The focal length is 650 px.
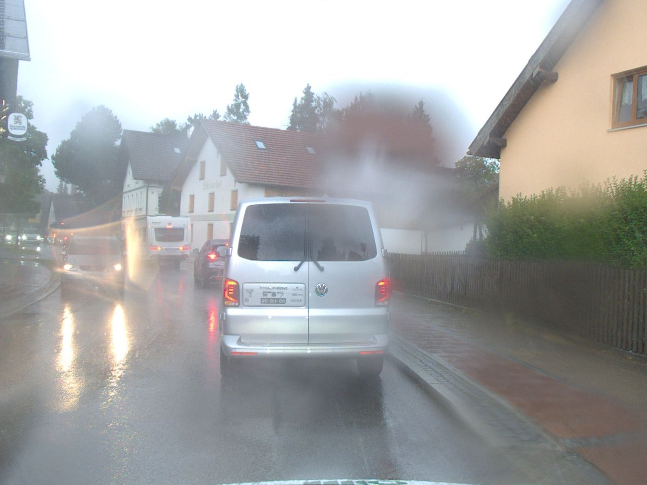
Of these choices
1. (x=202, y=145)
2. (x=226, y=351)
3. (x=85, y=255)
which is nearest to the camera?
(x=226, y=351)

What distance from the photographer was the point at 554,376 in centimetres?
701

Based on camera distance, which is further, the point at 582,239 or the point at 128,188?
the point at 128,188

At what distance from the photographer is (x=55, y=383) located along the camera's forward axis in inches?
269

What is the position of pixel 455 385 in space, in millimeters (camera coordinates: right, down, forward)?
(1317, 1361, 6517)

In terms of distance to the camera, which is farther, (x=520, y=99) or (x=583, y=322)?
(x=520, y=99)

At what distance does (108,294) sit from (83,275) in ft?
2.94

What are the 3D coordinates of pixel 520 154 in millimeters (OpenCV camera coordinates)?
(5180, -2197, 17224)

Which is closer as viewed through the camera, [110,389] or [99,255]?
[110,389]

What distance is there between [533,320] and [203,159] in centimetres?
3956

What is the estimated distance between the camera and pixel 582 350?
9084 mm

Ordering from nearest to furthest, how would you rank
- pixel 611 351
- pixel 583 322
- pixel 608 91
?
pixel 611 351 < pixel 583 322 < pixel 608 91

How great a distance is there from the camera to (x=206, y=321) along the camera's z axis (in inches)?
254

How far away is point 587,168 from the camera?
15.2 meters

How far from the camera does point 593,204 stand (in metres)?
9.65

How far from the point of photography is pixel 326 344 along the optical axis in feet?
21.7

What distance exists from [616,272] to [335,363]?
4.40 metres

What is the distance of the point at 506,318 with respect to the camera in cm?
1182

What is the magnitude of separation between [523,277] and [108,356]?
6.92m

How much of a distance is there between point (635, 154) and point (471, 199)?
59.9 ft

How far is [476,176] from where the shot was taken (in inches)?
1482

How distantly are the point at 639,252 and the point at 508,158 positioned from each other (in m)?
9.60

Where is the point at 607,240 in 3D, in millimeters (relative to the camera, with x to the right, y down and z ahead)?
(3958, -23, 9123)
